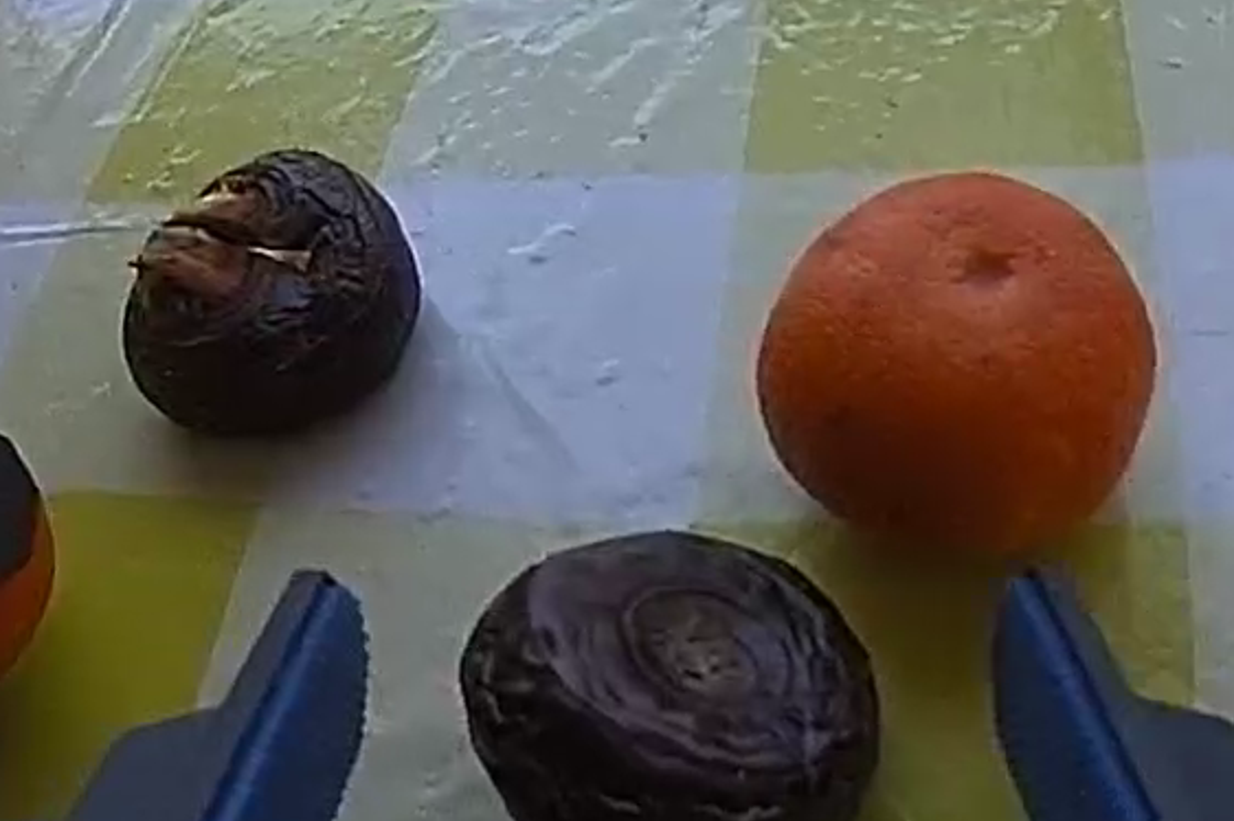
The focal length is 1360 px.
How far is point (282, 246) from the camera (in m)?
0.169
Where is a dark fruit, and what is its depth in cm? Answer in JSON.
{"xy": [670, 705], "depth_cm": 11.3}
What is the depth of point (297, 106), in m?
0.224
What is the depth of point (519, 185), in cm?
20.0
